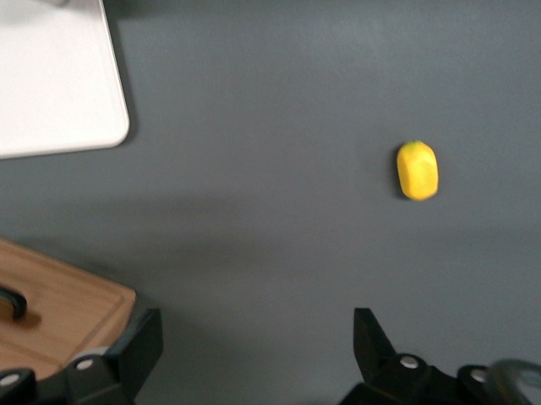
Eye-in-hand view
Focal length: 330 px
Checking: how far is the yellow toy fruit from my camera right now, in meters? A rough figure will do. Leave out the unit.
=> 0.42
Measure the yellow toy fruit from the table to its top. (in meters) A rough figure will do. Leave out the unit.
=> 0.05
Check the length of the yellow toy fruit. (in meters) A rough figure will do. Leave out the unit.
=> 0.08
